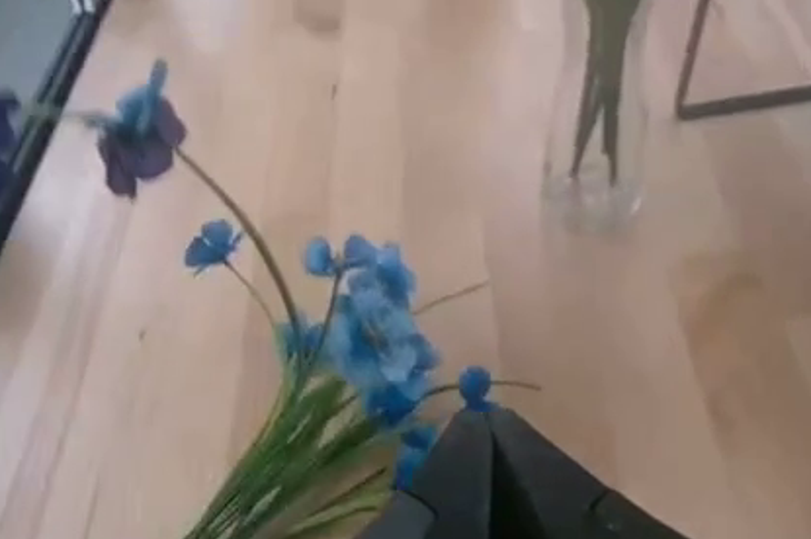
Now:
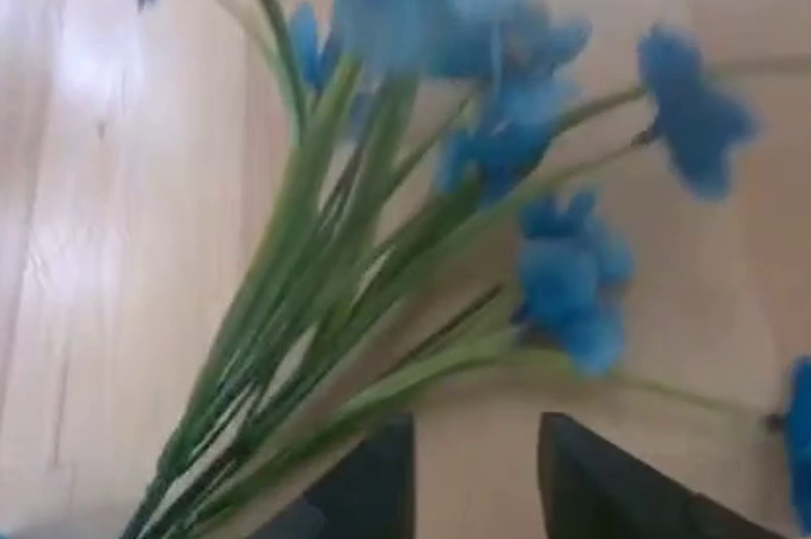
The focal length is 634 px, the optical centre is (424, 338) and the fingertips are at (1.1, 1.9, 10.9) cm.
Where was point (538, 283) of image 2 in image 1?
[405, 469]
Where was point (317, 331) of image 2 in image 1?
[280, 488]
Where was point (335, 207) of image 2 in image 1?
[302, 419]
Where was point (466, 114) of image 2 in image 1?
[377, 385]
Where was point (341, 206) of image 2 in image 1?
[308, 422]
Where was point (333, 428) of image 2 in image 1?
out of view
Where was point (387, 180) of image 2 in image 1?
[334, 413]
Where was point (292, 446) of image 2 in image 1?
out of view
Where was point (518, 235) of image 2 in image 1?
[400, 444]
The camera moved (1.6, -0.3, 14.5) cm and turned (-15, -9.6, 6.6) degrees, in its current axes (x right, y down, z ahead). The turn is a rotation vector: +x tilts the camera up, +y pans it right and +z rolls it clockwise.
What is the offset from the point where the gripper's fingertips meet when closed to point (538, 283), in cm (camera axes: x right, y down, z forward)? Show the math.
Match in image 1: (405, 469)
Lens distortion: small, but the shift is too small to rely on once the turn is undone
Estimated depth ~ 15.4 cm
Right of the camera = (x - centre x) * depth / focal length = (538 - 424) * 15.4 / 634 = 2.8 cm
Down from the camera = (y - centre y) * depth / focal length = (283 - 338) * 15.4 / 634 = -1.3 cm
Offset = (right, down, depth) - fingertips = (2.8, -1.3, 15.4) - (1.1, 1.9, 10.9) = (1.7, -3.2, 4.5) cm
Is that point where the fingertips would close? no
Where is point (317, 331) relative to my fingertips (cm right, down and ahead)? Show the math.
Match in image 1: (280, 488)
Lens distortion: small
Corrected for the turn = (280, 488) rotated by (15, 9.6, -6.6) degrees = (399, 327)
Parallax in x = 399 - 317 = 82 px
Pixels from centre = 399 - 424 = -25 px
Depth = (focal length * move right - pixels from centre * move ahead) / parallax = (634 * 1.6 - (-25) * 14.5) / 82 = (1014.4 - (-362.5)) / 82 = 1376.9 / 82 = 16.8 cm
Right of the camera = (x - centre x) * depth / focal length = (317 - 424) * 16.8 / 634 = -2.8 cm
Down from the camera = (y - centre y) * depth / focal length = (331 - 338) * 16.8 / 634 = -0.2 cm
Offset = (right, down, depth) - fingertips = (-2.8, -0.2, 16.8) - (1.1, 1.9, 10.9) = (-3.9, -2.1, 5.9) cm
Is that point where the fingertips would close? no
